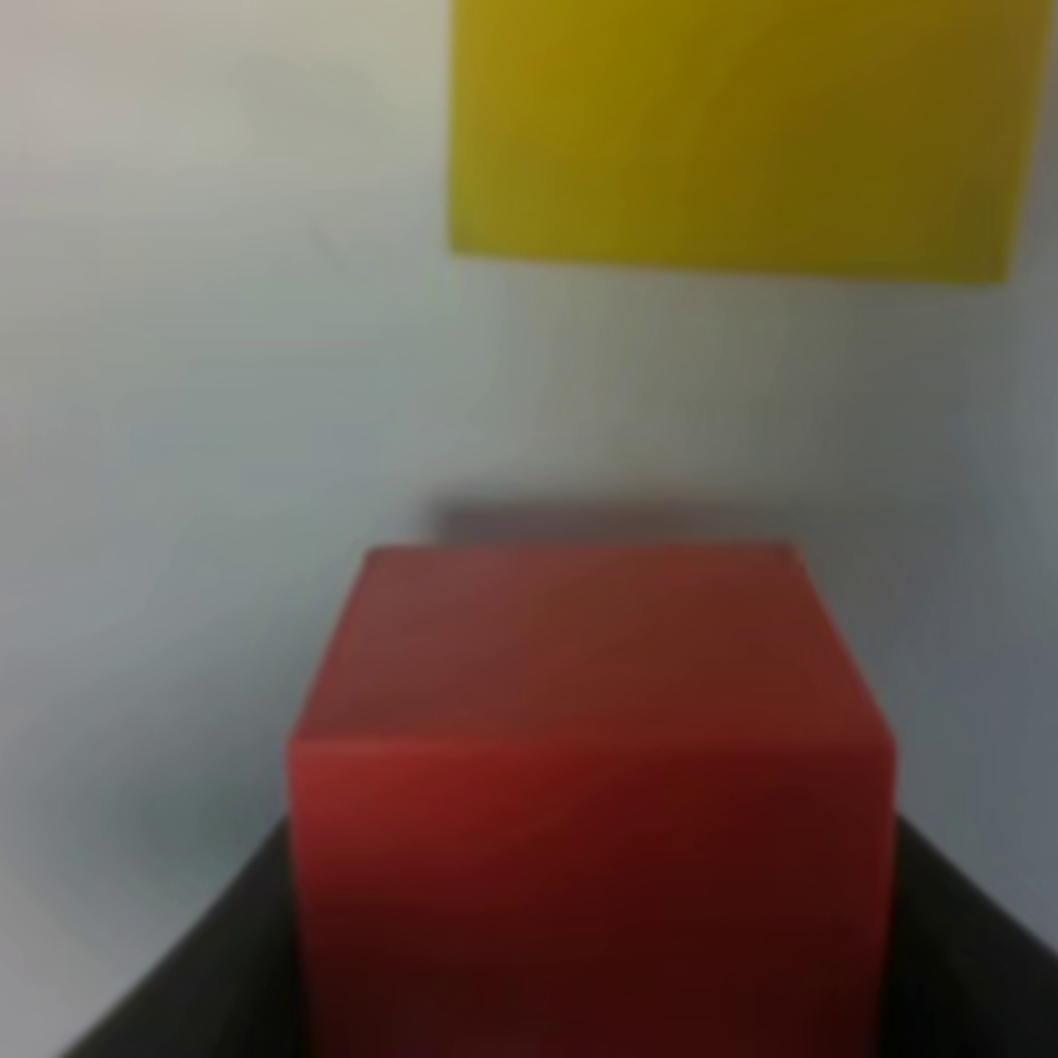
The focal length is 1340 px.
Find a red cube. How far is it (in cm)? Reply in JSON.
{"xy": [591, 774], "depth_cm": 9.7}
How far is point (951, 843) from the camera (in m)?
0.10
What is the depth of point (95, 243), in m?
0.12
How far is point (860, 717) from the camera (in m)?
0.10
